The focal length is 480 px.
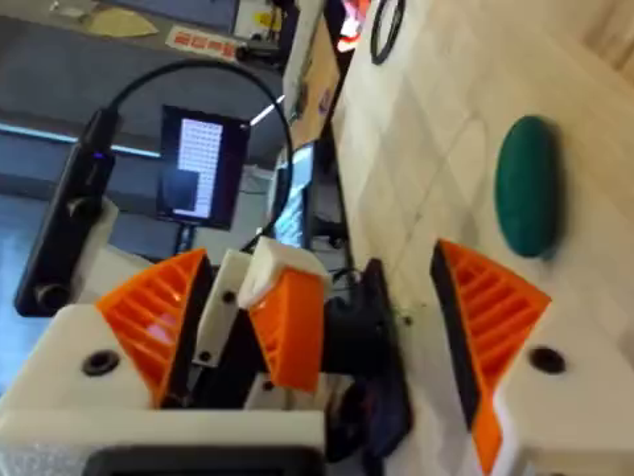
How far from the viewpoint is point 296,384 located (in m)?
0.20

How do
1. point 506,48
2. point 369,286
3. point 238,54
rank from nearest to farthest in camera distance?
1. point 506,48
2. point 369,286
3. point 238,54

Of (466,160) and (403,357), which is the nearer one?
(466,160)

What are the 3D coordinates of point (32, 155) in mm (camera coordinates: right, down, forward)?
(-1771, -514, 2963)

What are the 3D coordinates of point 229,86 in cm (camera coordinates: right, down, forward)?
(-57.5, -99.0, 313.5)

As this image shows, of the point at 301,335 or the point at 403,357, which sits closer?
the point at 301,335

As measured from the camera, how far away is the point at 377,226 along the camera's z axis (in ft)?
1.92

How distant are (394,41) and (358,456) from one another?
0.51 m

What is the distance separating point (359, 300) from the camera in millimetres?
556

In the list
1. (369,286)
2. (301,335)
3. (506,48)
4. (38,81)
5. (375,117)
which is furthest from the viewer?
(38,81)

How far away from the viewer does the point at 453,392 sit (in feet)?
1.19

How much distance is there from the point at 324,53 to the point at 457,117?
4.147ft

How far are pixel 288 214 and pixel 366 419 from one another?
52.0 cm

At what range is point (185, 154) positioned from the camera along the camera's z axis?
190.5 centimetres

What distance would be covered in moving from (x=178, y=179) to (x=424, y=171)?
1.65m

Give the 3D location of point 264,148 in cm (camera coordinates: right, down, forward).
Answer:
(-31.7, -54.1, 291.7)

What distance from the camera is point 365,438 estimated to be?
47.3 cm

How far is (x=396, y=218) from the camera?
530 mm

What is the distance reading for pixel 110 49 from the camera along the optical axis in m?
2.83

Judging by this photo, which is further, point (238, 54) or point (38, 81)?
point (238, 54)

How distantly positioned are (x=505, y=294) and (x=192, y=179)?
75.90 inches

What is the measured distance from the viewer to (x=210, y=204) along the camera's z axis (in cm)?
204.6

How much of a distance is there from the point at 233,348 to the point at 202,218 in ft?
6.09
